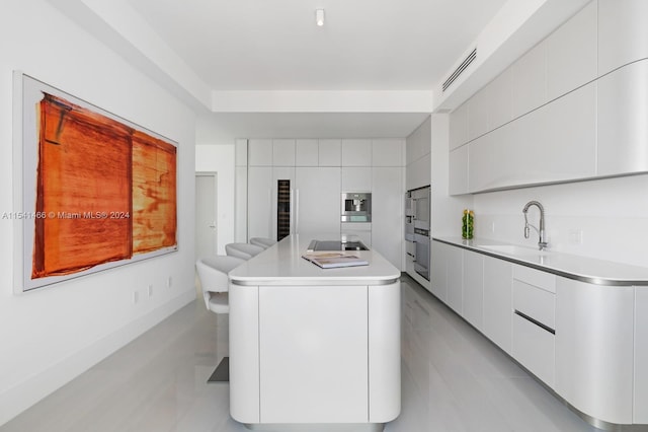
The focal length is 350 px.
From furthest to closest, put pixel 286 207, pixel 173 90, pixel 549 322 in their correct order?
pixel 286 207 → pixel 173 90 → pixel 549 322

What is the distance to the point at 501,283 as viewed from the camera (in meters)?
2.68

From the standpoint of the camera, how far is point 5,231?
1904mm

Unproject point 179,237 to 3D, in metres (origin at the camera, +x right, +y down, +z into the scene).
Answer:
(-1.69, 0.26, 4.09)

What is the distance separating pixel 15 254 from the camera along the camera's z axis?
194 centimetres

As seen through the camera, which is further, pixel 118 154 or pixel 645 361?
pixel 118 154

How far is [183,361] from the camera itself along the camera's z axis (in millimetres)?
2643

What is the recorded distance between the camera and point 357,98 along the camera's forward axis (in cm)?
452

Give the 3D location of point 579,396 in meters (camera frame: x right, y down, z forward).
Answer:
(1.36, 0.96, 1.85)

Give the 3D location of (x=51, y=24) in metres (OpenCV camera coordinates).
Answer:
(-1.73, -1.21, 2.21)

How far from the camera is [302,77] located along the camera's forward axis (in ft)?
13.4

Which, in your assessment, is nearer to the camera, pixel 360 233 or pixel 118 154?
pixel 118 154

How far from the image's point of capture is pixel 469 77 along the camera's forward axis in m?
3.39

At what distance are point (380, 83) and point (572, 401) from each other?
3587 millimetres

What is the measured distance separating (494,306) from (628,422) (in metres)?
1.11

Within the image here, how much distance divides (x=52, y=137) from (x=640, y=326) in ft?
11.3

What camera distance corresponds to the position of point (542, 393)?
2.19 m

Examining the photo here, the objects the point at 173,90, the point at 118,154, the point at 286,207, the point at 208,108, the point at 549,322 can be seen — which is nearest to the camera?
the point at 549,322

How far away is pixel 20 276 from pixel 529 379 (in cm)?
322

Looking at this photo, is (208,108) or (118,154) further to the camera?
(208,108)

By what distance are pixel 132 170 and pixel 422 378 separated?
9.46 ft

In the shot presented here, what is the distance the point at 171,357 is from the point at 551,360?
8.65 feet

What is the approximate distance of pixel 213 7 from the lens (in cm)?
269
